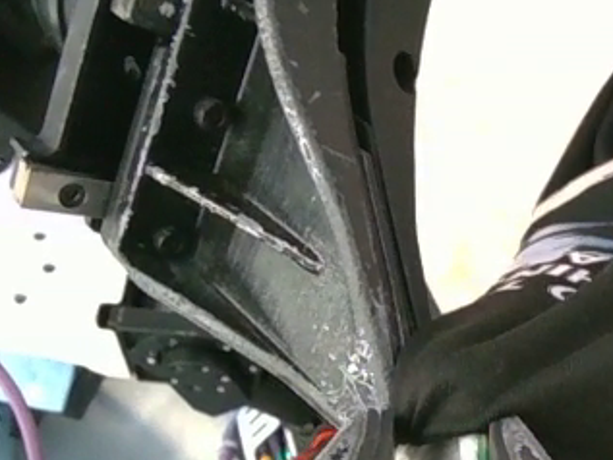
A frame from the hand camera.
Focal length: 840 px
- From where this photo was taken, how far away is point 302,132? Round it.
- About 16 cm
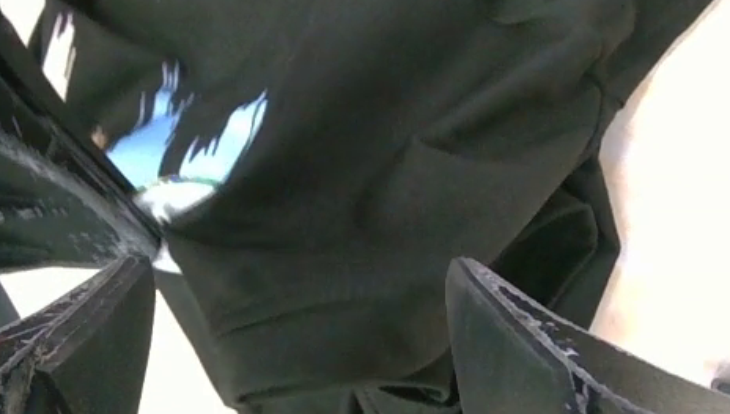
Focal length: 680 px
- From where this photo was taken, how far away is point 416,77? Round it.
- About 24 cm
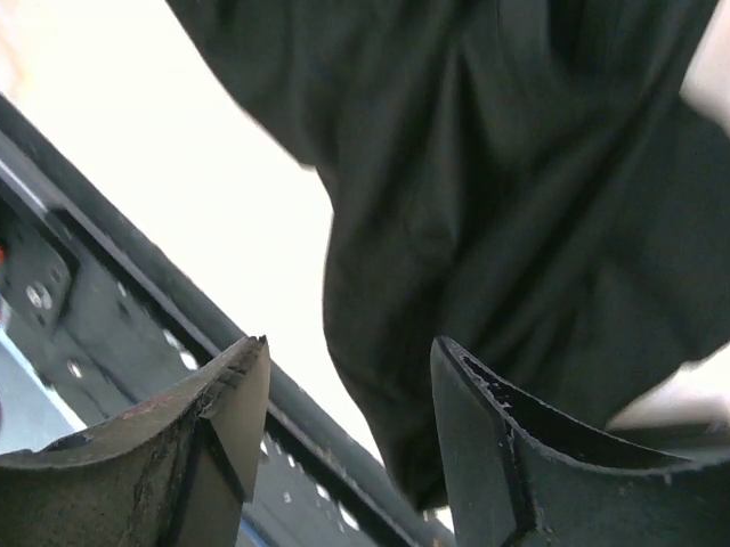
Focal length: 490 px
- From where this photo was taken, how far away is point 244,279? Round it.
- About 26 cm
